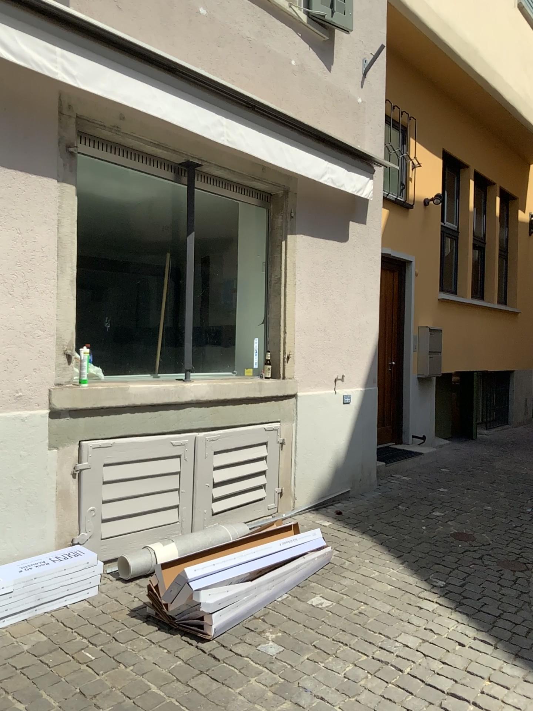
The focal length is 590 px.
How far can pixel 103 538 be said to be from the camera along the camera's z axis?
355cm

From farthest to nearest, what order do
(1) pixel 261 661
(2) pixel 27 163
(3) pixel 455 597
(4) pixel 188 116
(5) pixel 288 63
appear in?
(5) pixel 288 63
(4) pixel 188 116
(3) pixel 455 597
(2) pixel 27 163
(1) pixel 261 661

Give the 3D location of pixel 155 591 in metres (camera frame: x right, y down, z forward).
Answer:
(-0.57, 1.22, 3.04)

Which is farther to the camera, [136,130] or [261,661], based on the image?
[136,130]

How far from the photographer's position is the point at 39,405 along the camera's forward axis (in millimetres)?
3211

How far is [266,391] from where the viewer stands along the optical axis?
462 centimetres

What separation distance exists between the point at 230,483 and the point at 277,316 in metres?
1.38

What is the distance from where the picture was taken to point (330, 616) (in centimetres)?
314

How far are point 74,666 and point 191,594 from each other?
23.9 inches

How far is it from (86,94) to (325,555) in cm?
309

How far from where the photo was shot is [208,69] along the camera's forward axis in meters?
4.03

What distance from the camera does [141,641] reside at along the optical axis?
2785 millimetres

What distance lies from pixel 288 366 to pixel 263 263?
87 centimetres

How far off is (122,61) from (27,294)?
1.44 m

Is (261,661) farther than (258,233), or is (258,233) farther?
(258,233)

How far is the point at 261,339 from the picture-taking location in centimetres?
490

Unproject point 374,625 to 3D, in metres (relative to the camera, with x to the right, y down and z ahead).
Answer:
(0.56, 1.41, 3.08)

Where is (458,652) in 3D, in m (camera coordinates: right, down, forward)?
(0.92, 1.45, 2.87)

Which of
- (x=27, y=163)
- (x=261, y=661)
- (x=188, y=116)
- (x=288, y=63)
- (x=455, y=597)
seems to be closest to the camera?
(x=261, y=661)

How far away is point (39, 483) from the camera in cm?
323

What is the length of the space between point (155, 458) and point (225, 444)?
24.5 inches

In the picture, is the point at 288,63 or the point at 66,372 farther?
the point at 288,63

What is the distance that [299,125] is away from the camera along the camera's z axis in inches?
184
